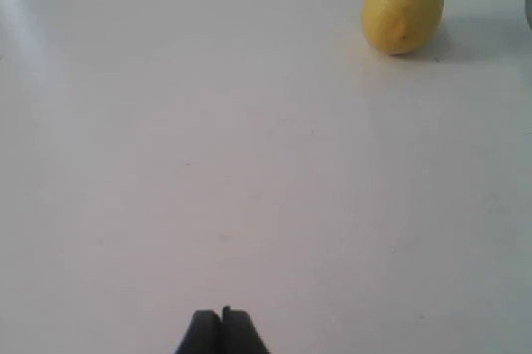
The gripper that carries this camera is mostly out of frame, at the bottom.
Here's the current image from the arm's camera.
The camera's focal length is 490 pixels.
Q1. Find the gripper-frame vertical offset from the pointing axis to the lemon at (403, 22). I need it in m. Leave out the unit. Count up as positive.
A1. 0.078

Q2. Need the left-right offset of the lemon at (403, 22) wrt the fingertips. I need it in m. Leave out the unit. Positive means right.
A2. 0.128

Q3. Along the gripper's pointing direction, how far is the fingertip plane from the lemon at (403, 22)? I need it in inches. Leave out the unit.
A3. 10.4

